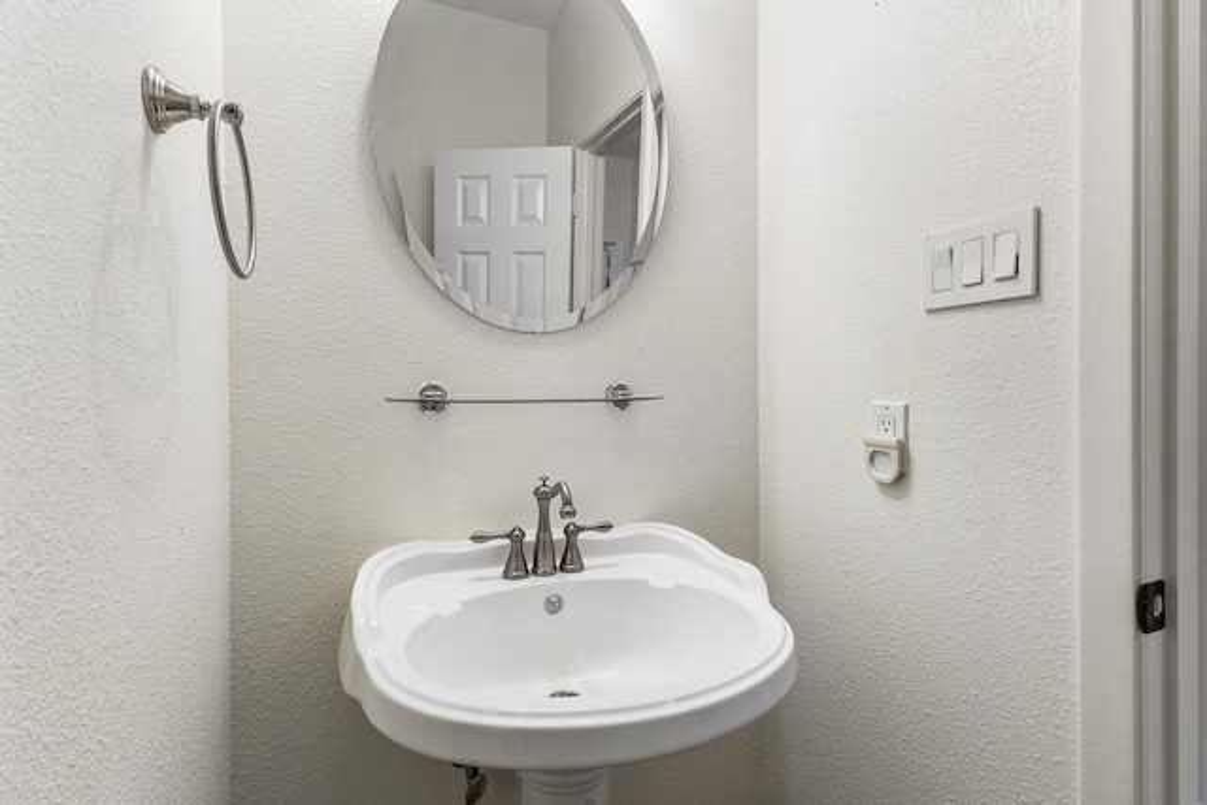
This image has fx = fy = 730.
[request] If I'm looking through this camera, how far away is the white sink basin?
[reply] 104.9 centimetres.
[request] Does the chrome towel ring appear closer to the camera than the chrome faucet in this picture? Answer yes or no.
[reply] Yes.
[request] Compared with the white light switch plate at (x=991, y=268), is the point at (x=632, y=310) closer to the camera? Answer yes or no.
[reply] No.
